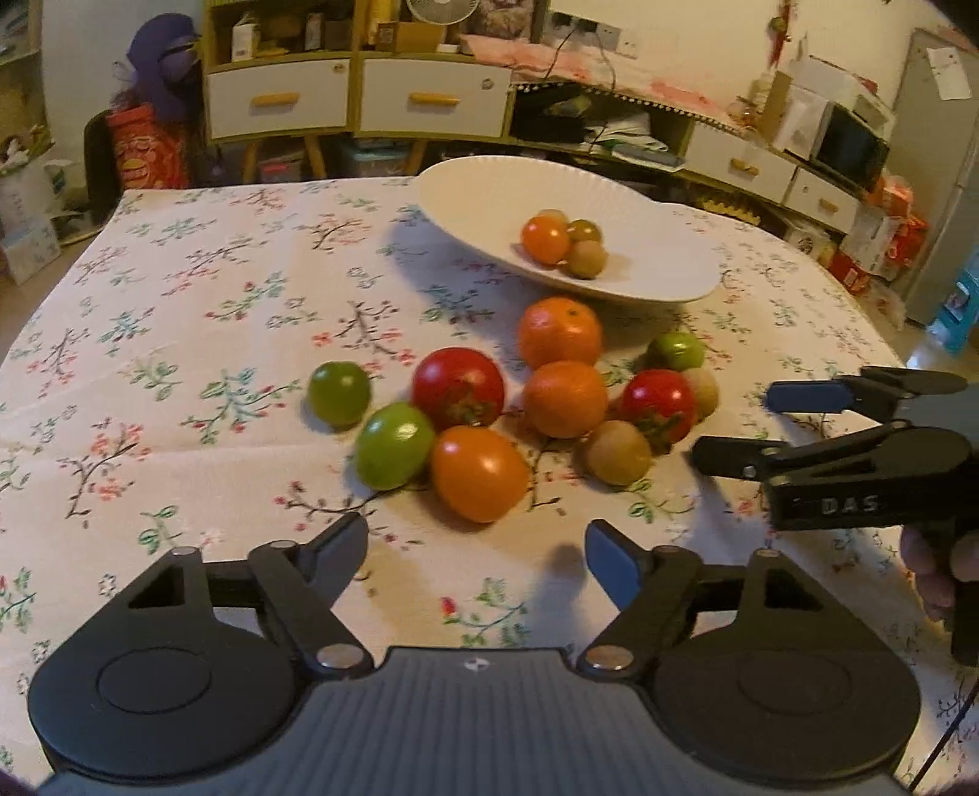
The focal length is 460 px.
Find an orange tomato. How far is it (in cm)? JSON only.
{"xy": [481, 476], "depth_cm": 15.7}
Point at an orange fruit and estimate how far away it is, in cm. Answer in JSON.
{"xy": [566, 396], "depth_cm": 18.3}
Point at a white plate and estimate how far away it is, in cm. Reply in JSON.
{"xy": [481, 200], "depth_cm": 30.8}
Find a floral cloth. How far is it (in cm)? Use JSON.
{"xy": [154, 421], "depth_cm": 17.4}
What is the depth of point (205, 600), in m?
0.068
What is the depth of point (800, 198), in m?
1.177
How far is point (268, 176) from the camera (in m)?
1.017
